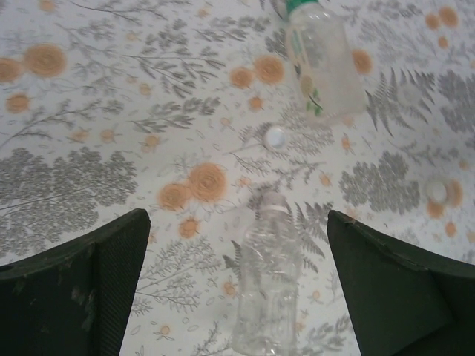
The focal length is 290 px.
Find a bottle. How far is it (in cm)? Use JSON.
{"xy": [264, 331], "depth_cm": 32.7}
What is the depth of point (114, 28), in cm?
33.9
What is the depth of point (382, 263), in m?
0.09
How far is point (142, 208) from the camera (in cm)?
31.5
